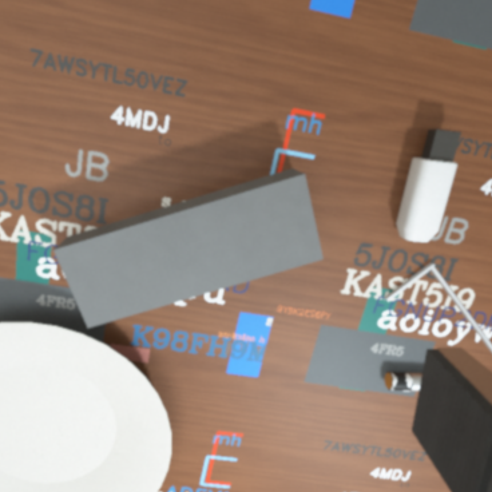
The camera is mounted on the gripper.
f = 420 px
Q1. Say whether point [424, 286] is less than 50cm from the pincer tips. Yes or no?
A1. Yes.

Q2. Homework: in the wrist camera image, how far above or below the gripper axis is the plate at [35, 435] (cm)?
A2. Around 12.2cm down, I think.

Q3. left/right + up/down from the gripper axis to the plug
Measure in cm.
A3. Just 11.4cm to the right and 2.4cm up.

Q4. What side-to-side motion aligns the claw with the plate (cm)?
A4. Just about 9.3cm to the left.

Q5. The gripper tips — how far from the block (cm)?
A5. About 11.0cm straight-line.

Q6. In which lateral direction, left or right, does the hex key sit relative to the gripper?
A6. I'm going with right.

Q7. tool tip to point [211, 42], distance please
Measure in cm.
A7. That's about 16.1cm.

